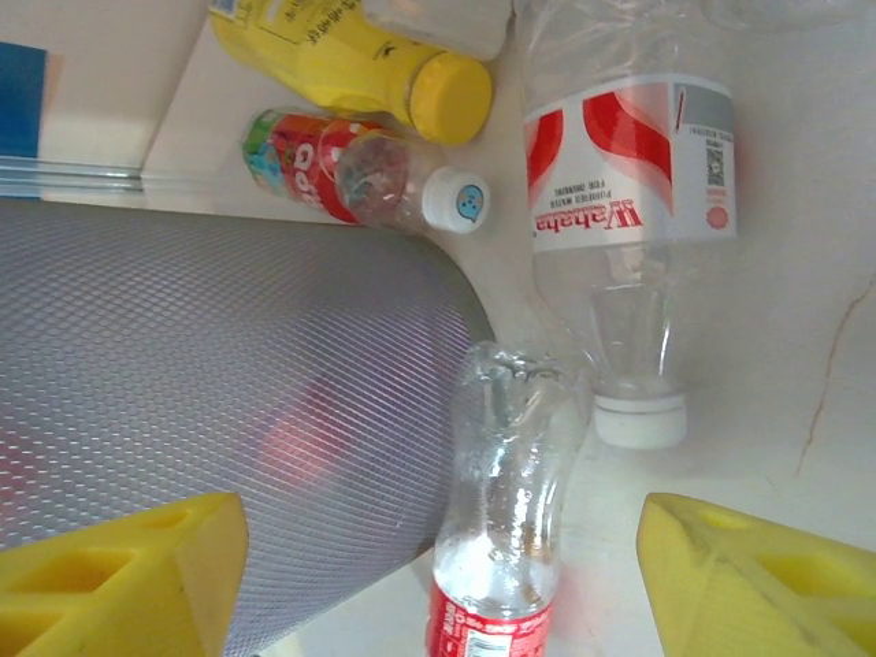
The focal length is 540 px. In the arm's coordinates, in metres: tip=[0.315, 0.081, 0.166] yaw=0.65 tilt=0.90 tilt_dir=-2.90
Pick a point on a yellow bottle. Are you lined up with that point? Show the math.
Yellow bottle: at (371, 62)
Spot straight below the gripper: (763, 381)
Gap right in the image ~ -0.176 m
Gap up in the image ~ 0.142 m
Image right, in the arm's axes = (cos(yaw), sin(yaw)) = (cos(0.65), sin(0.65)) = (0.796, 0.605)
Image up, in the arm's axes = (-sin(yaw), cos(yaw)) = (-0.605, 0.796)
Move = gap right * image right + gap up * image up = -0.176 * (0.796, 0.605) + 0.142 * (-0.605, 0.796) = (-0.226, 0.007) m
Target = tip + move = (0.315, 0.081) + (-0.226, 0.007) = (0.089, 0.088) m
Length of the move = sqrt((-0.226)**2 + 0.007**2) = 0.226 m
Lined up (within 0.02 m)? 0.226 >= 0.02, so no
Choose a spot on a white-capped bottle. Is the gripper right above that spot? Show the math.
White-capped bottle: at (630, 205)
Spot straight below the gripper: (763, 381)
Gap right in the image ~ -0.022 m
Gap up in the image ~ 0.061 m
Image right, in the arm's axes = (cos(yaw), sin(yaw)) = (cos(0.65), sin(0.65)) = (0.796, 0.605)
Image up, in the arm's axes = (-sin(yaw), cos(yaw)) = (-0.605, 0.796)
Move = gap right * image right + gap up * image up = -0.022 * (0.796, 0.605) + 0.061 * (-0.605, 0.796) = (-0.054, 0.035) m
Target = tip + move = (0.315, 0.081) + (-0.054, 0.035) = (0.261, 0.116) m
Length of the move = sqrt((-0.054)**2 + 0.035**2) = 0.064 m
Lined up (within 0.02 m)? 0.064 >= 0.02, so no
